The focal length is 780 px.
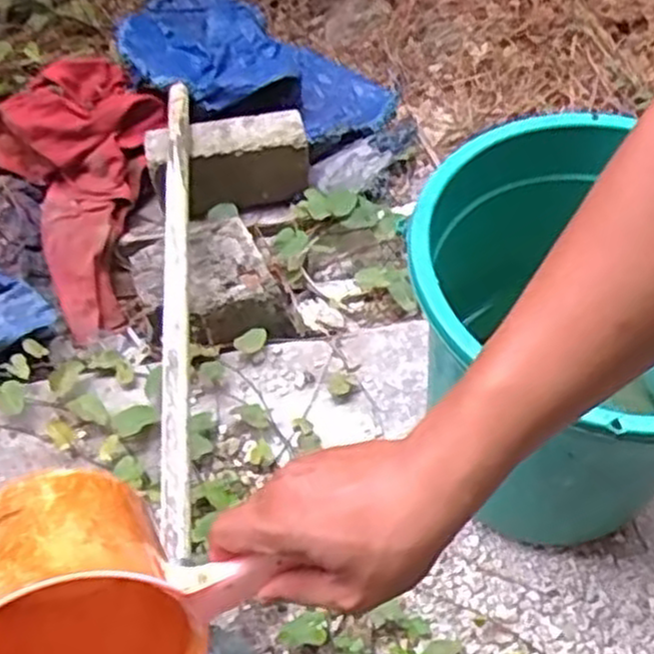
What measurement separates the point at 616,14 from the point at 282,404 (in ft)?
2.715

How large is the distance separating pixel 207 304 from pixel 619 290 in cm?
66.4

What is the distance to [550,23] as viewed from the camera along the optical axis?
125.5 cm

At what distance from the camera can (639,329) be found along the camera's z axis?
1.155ft

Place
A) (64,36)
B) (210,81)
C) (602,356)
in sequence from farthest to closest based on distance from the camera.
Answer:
(64,36)
(210,81)
(602,356)

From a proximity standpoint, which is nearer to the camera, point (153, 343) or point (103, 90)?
point (153, 343)

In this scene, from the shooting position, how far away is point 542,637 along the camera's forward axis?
0.741 m

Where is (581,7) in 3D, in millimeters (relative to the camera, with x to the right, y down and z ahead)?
(403, -500, 1259)

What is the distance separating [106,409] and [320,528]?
59.4 cm

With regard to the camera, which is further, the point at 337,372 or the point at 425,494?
the point at 337,372

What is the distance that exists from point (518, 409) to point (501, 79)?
3.185 ft

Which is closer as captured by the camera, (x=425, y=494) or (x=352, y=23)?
(x=425, y=494)

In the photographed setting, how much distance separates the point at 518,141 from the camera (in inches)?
28.82

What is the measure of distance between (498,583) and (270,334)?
0.411 metres

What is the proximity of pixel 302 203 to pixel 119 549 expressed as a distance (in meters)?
0.725

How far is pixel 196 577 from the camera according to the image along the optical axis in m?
0.428

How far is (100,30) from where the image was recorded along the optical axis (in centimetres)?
128.0

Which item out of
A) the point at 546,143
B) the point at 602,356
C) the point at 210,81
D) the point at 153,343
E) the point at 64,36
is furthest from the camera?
the point at 64,36

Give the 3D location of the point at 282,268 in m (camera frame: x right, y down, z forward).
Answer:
(-0.058, -0.076, 1.067)

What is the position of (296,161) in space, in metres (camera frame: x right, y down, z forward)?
(-0.040, -0.224, 1.102)

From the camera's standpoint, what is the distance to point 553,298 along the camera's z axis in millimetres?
369

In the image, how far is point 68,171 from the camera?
111.6 centimetres

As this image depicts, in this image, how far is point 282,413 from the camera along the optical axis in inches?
36.12
